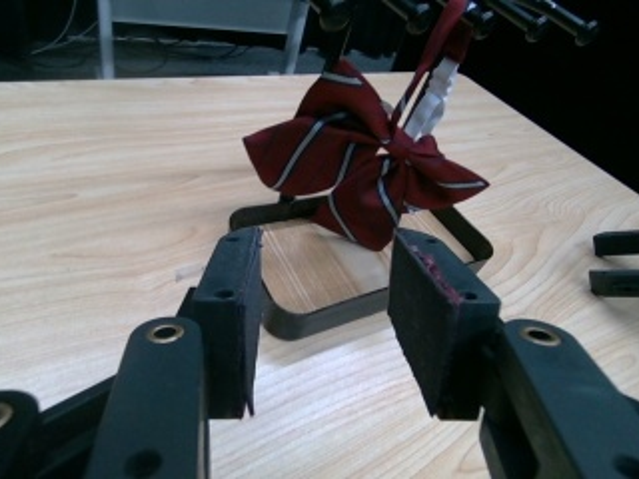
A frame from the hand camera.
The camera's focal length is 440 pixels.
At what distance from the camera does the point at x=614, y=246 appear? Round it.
43 centimeters
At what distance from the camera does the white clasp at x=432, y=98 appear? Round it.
27 centimeters
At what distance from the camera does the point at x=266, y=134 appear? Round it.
26 centimeters
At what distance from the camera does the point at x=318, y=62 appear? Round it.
231 centimeters
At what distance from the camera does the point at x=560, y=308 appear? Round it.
37 centimeters
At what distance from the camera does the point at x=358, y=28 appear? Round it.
241 centimeters
